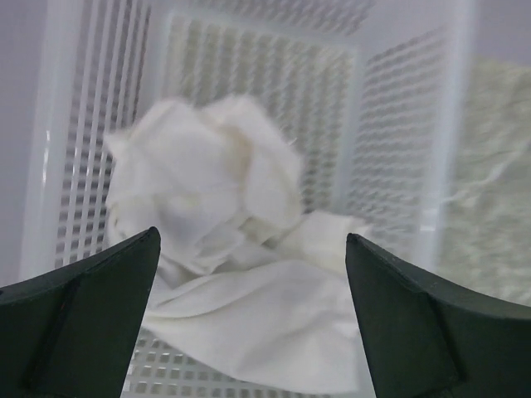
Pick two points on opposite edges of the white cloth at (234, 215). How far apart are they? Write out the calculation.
Actual span ~ 22.1 cm
Opposite edges: (233, 97), (237, 378)
Apparent span = sqrt((237 - 233)**2 + (378 - 97)**2) = 281 px
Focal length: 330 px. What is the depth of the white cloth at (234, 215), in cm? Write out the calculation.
Distance from the camera = focal length * actual span / apparent span = 330 * 22.1 / 281 = 26.0 cm
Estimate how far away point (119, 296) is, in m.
0.110
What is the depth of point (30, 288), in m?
0.080
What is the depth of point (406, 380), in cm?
8.5
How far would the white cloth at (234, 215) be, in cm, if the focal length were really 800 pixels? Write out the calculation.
Distance from the camera = focal length * actual span / apparent span = 800 * 22.1 / 281 = 62.9 cm
